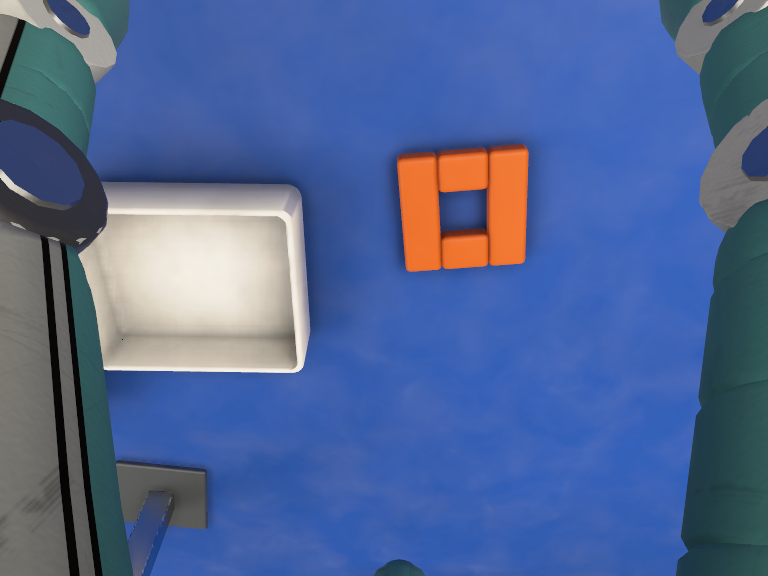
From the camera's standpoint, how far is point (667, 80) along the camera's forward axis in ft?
1.06

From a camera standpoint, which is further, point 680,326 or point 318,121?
point 680,326

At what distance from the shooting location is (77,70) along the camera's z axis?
0.255 feet

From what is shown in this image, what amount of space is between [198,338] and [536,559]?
1.159 ft

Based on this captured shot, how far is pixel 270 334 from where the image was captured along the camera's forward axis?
0.40m

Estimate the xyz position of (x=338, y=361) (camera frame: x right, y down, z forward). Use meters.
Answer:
(-0.031, 0.051, 0.423)

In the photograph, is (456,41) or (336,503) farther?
(336,503)

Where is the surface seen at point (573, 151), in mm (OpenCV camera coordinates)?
(106, -76, 343)

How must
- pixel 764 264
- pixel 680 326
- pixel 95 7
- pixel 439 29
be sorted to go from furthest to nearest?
1. pixel 680 326
2. pixel 439 29
3. pixel 95 7
4. pixel 764 264

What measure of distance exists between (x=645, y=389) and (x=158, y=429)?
356 mm

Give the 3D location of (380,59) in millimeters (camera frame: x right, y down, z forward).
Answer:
(-2, -119, 318)

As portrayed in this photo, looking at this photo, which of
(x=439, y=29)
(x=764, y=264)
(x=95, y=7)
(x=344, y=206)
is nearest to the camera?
(x=764, y=264)

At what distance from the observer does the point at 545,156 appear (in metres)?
0.34

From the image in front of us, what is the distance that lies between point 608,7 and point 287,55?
0.16 m

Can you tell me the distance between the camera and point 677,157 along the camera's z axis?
0.34 metres

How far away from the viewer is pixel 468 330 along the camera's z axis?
408mm

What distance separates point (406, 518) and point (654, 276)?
10.98 inches

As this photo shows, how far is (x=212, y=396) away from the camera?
1.446 feet

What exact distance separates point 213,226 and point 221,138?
0.05 meters

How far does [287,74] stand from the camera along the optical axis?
32.2cm

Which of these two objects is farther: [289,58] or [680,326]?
[680,326]

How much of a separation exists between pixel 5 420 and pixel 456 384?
0.40 metres

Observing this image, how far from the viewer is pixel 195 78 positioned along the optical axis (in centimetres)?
32.4
